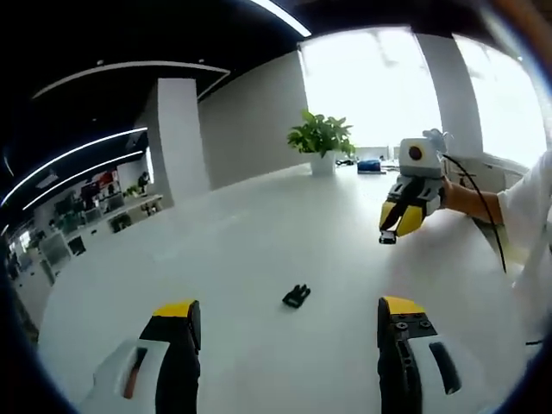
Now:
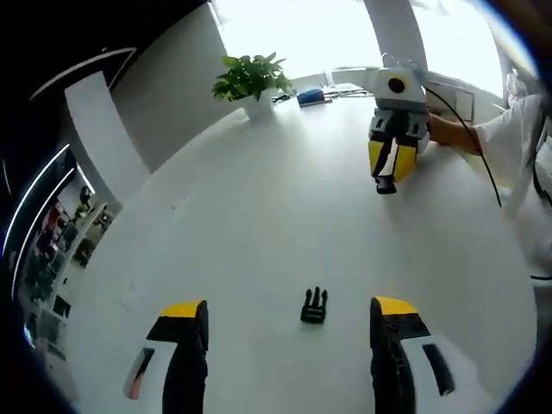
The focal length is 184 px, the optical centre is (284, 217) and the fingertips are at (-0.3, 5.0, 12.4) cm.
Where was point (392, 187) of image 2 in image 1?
[394, 240]
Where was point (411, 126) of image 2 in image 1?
[425, 190]
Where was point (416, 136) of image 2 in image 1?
[425, 198]
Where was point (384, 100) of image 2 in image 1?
[404, 167]
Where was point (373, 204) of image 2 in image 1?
[381, 252]
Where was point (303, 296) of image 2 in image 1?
[291, 288]
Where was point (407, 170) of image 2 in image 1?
[412, 227]
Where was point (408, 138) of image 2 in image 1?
[418, 200]
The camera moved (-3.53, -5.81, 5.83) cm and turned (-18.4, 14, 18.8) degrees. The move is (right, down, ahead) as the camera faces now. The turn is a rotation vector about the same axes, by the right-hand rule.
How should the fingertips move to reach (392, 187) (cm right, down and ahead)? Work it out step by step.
Same point in image 1: (394, 240)
Lens distortion: significant, but it mostly cancels in the depth
Without the rotation = (394, 240) rotated by (18.4, -14, -18.8) degrees = (335, 154)
Parallax in x = 335 - 392 = -57 px
Pixels from centre = 335 - 284 = 51 px
Depth = (focal length * move right - pixels from centre * move ahead) / parallax = (184 * (-3.53) - 51 * 5.83) / (-57) = (-649.52 - 297.33) / (-57) = -946.85 / (-57) = 16.6 cm
Right of the camera: about 11.4 cm
Down from the camera: about -3.1 cm
From the fingertips = (right, down, depth) - fingertips = (11.4, -3.1, 16.6) - (-0.3, 5.0, 12.4) = (11.7, -8.1, 4.2) cm
Is that point where the fingertips would close? no
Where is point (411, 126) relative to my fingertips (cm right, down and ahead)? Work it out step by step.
Same point in image 1: (425, 190)
Lens distortion: significant, but it mostly cancels in the depth
Without the rotation = (425, 190) rotated by (18.4, -14, -18.8) degrees = (353, 95)
Parallax in x = 353 - 411 = -58 px
Pixels from centre = 353 - 284 = 69 px
Depth = (focal length * move right - pixels from centre * move ahead) / parallax = (184 * (-3.53) - 69 * 5.83) / (-58) = (-649.52 - 402.27) / (-58) = -1051.79 / (-58) = 18.1 cm
Right of the camera: about 17.3 cm
Down from the camera: about -12.4 cm
From the fingertips = (right, down, depth) - fingertips = (17.3, -12.4, 18.1) - (-0.3, 5.0, 12.4) = (17.6, -17.4, 5.7) cm
Is that point where the fingertips would close? no
